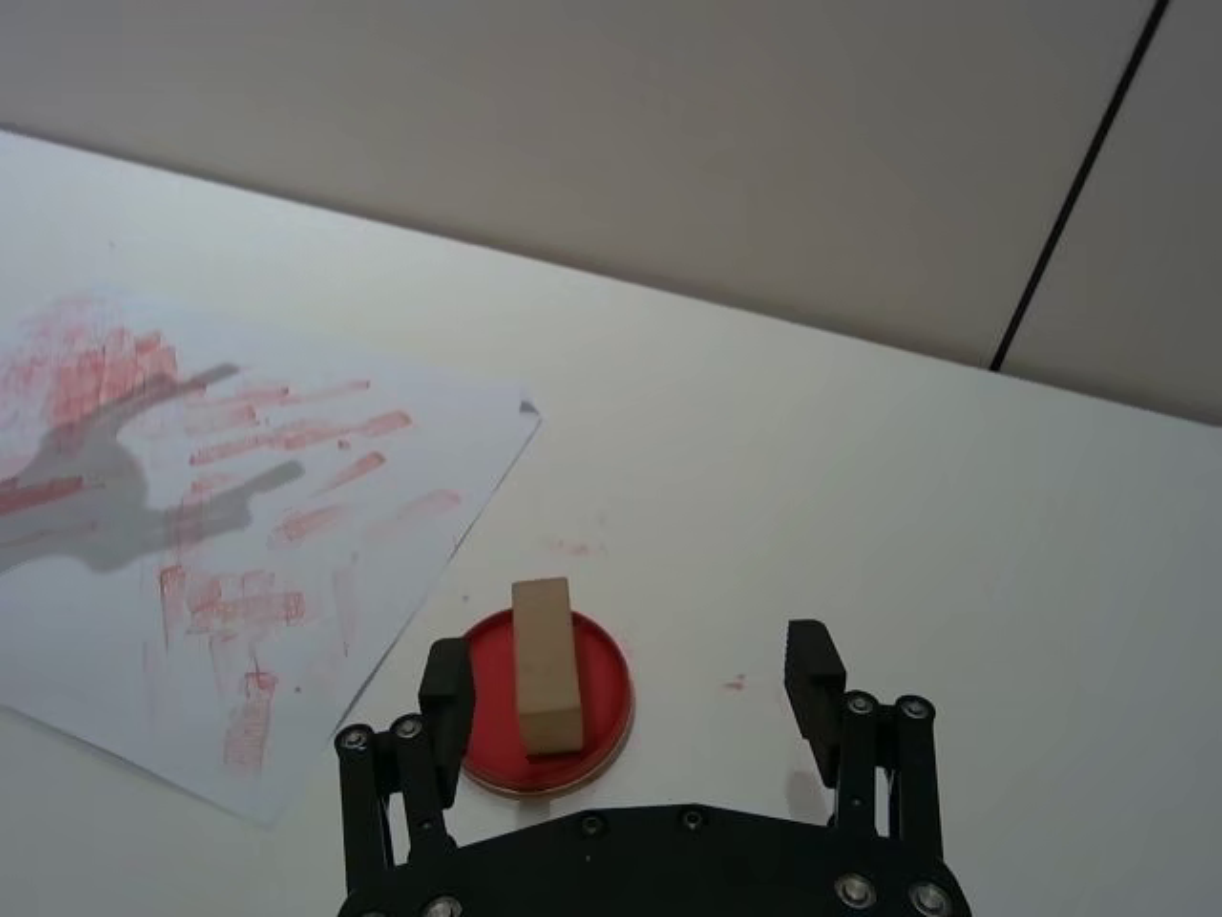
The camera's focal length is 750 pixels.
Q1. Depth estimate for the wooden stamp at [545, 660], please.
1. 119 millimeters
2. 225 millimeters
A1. 2

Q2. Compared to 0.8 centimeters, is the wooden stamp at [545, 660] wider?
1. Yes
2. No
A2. 1

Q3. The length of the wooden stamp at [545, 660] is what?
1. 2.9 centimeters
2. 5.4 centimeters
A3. 2

